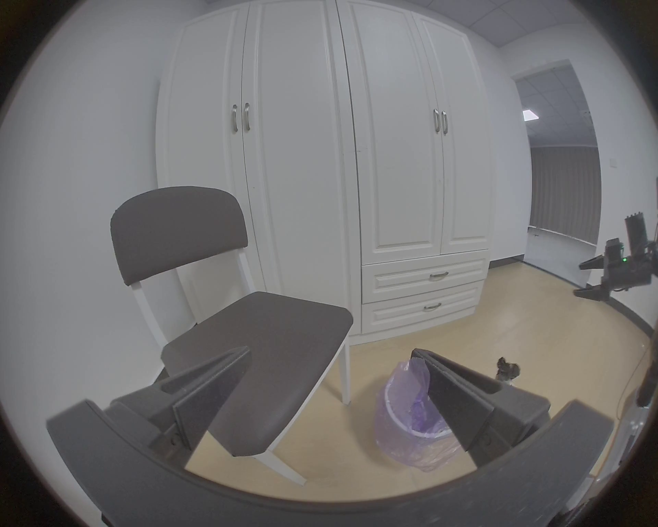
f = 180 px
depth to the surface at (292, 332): 0.374 m.
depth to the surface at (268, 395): 0.229 m.
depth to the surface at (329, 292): 0.744 m.
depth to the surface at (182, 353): 0.301 m.
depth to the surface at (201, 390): 0.050 m.
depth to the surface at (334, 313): 0.435 m.
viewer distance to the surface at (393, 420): 0.316 m.
